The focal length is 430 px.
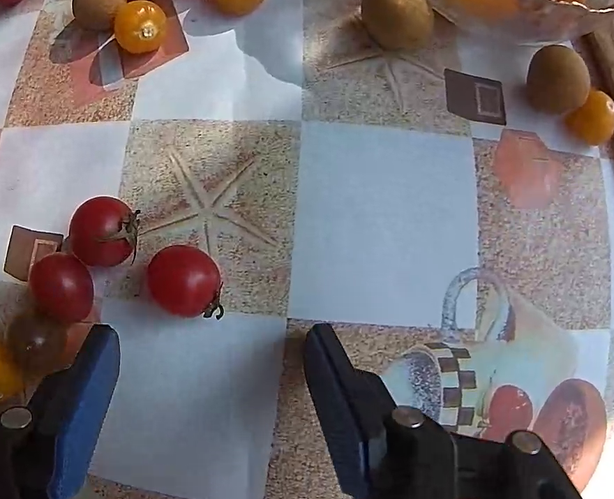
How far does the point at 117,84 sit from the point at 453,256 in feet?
0.458

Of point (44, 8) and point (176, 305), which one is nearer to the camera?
point (176, 305)

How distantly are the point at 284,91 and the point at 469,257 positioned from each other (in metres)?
0.086

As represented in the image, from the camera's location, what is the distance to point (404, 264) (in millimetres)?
137

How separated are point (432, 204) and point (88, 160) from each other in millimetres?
125

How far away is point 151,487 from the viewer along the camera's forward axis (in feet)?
0.407

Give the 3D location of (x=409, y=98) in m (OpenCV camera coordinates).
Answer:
(0.039, -0.053, 0.147)

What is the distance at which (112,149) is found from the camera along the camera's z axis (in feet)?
0.469

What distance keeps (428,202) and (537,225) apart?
44 mm

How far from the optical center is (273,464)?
0.127 m

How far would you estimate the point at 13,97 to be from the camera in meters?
0.147

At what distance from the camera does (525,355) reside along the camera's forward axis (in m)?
0.133

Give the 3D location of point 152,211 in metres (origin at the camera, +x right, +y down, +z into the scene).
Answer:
(-0.052, -0.013, 0.139)

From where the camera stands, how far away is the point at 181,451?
127mm

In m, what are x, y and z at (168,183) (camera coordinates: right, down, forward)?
(-0.047, -0.023, 0.140)

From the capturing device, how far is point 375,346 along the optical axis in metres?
0.133

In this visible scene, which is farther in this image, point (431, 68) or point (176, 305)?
point (431, 68)

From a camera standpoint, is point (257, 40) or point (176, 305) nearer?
point (176, 305)

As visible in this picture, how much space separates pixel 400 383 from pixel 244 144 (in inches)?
3.75

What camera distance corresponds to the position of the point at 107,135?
5.66 inches

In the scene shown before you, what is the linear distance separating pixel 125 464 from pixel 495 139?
0.174m
